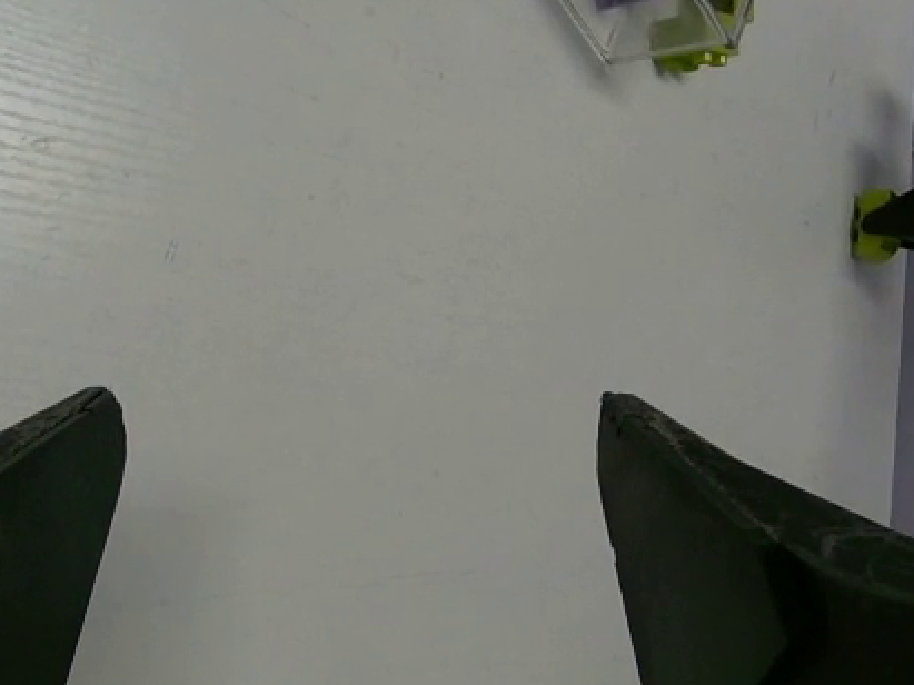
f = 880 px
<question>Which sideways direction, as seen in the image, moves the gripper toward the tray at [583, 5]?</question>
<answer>right</answer>
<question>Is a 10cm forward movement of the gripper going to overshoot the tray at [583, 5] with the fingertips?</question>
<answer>no</answer>
